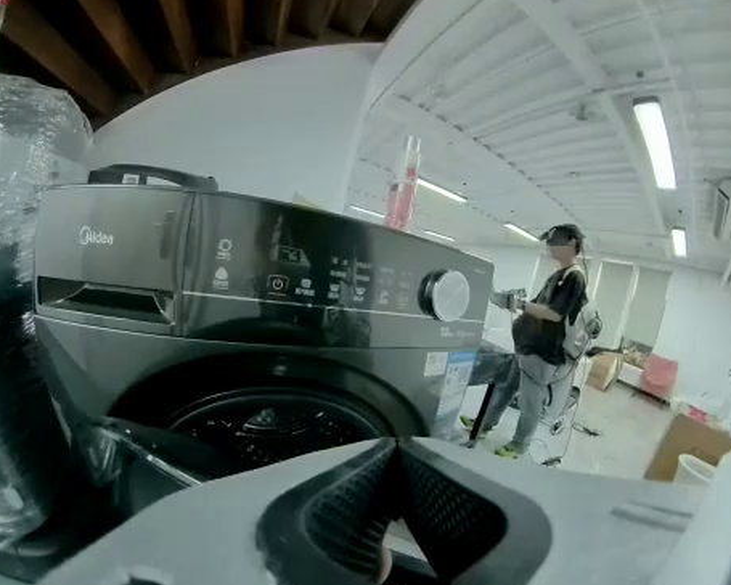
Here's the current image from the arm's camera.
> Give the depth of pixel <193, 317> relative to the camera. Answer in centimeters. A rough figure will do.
Depth: 21 cm.
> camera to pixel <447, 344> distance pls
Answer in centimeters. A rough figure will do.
Maybe 32 cm.
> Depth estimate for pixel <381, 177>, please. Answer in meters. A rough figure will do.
Estimated at 4.36 m.
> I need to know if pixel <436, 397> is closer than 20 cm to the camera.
Nope.
